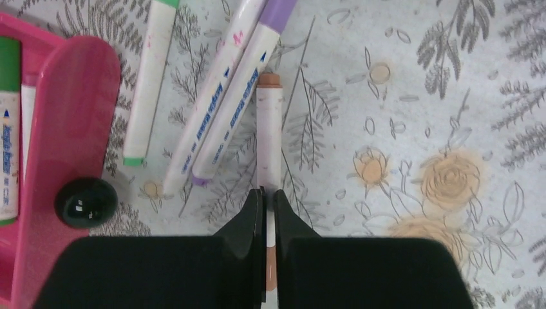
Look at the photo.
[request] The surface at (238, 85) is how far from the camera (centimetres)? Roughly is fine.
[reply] 14
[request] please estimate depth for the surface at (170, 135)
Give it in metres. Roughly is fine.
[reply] 0.16
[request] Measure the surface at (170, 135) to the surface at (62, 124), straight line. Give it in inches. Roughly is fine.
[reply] 2
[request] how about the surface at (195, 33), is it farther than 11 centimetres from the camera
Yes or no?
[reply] Yes.
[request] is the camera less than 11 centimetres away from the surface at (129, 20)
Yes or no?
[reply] No.
